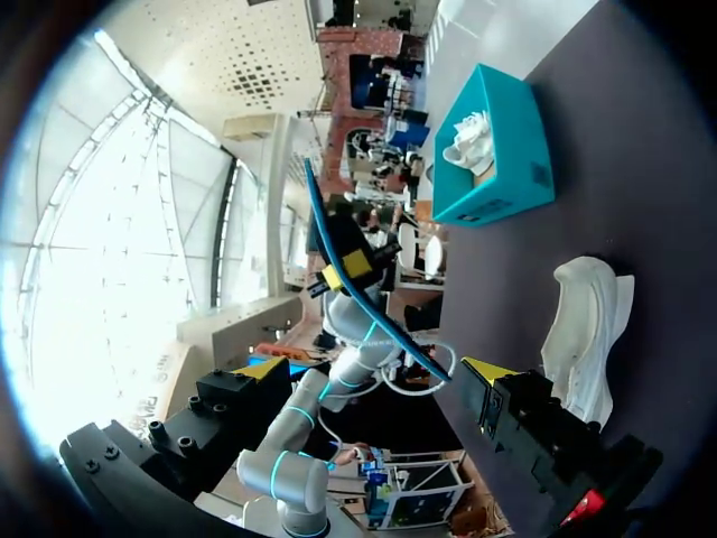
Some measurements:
how far away is the surface at (331,75) from the camera in this shot
Report lengths in cm.
455 centimeters
Depth-wise, the surface at (313,129) or the surface at (576,289): which comes first?
the surface at (576,289)
How much extra distance from the camera does the surface at (248,212) have compared with the surface at (345,87) (cm)?
187 centimeters
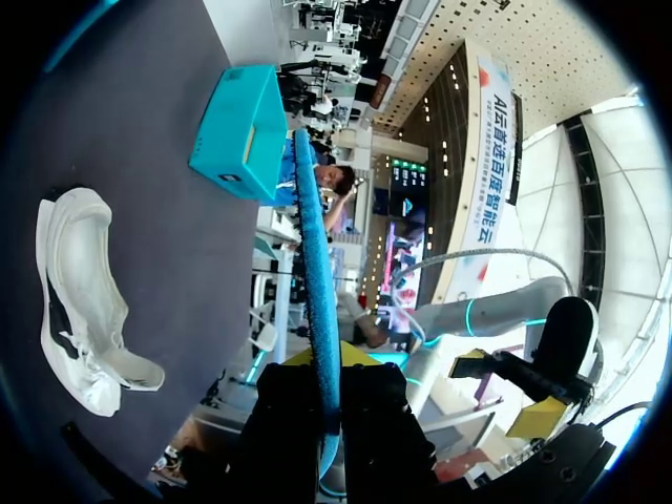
how far away is the surface at (465,210) from the camera in this shot
Report lengths in cm.
536 centimeters
Depth-wise, the surface at (252,359) or the surface at (502,224): which comes first?
the surface at (252,359)
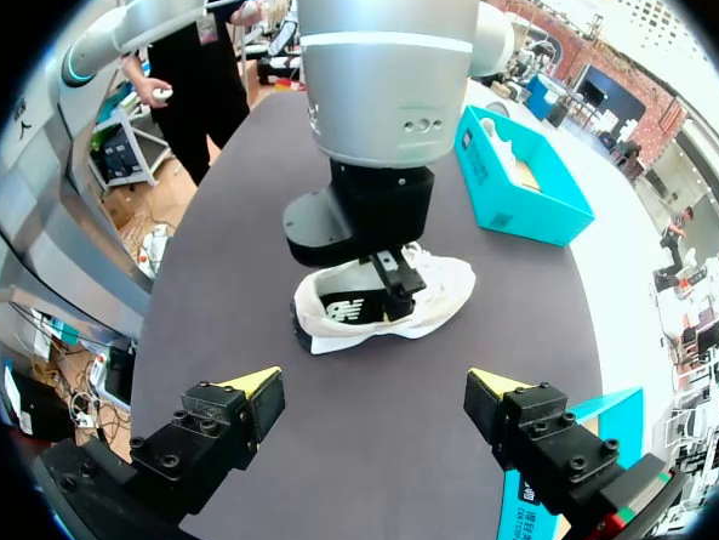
how far away is the shoe at pixel (448,290) from the camera in this shot
Report lengths in cm.
35 centimeters
Depth-wise, the surface at (391,135) or the surface at (394,303): which comes first?
the surface at (391,135)
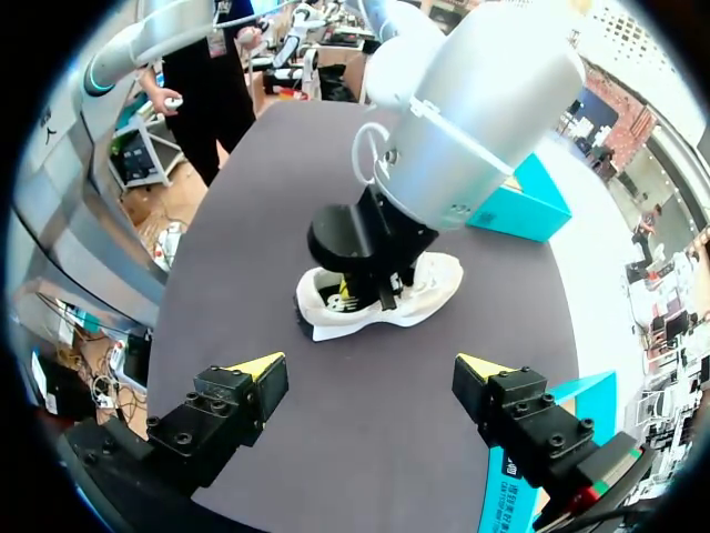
how far away is the shoe at pixel (428,297) from the camera in this shot
Report lengths in cm.
35 centimeters
Depth-wise, the surface at (334,248) or the surface at (418,204): which comes first?
the surface at (418,204)
